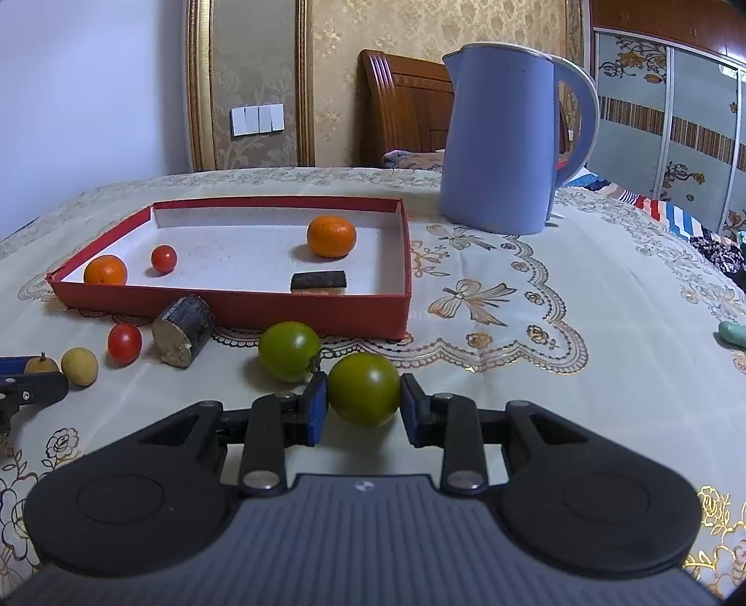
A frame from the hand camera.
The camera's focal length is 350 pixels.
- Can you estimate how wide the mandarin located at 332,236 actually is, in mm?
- The span of the mandarin located at 332,236 from edge to edge is 44 mm.
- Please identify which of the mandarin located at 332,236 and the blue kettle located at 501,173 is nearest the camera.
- From the camera's viewpoint, the closer of the mandarin located at 332,236 and the blue kettle located at 501,173 is the mandarin.
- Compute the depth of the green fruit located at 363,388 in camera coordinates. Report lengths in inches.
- From the viewpoint of this photo, the green fruit located at 363,388 is 5.1 in away.
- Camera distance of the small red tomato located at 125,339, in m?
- The distance between the lens and the small red tomato located at 125,339 is 0.187 m.
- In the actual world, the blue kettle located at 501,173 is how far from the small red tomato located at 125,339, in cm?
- In the real scene, the blue kettle located at 501,173 and the small red tomato located at 125,339 are separated by 39.7 cm, point to point.
